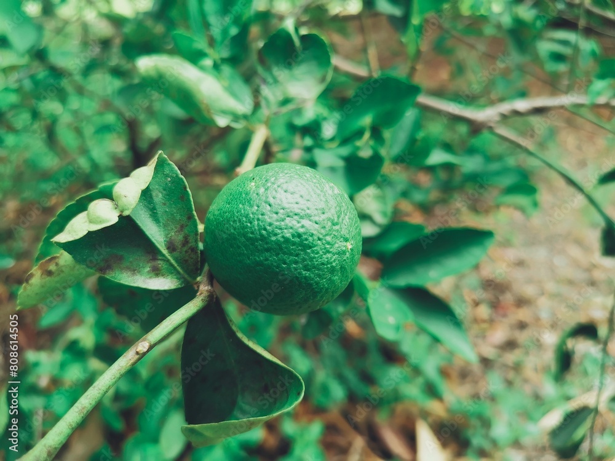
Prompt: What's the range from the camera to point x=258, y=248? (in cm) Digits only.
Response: 15.4

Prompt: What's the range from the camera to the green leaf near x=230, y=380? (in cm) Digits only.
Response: 16.6

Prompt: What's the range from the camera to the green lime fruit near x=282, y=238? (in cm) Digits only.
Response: 15.4

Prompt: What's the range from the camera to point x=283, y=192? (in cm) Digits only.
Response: 15.8

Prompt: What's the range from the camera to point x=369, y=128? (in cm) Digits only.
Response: 21.4

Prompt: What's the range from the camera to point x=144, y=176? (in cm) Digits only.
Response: 15.2

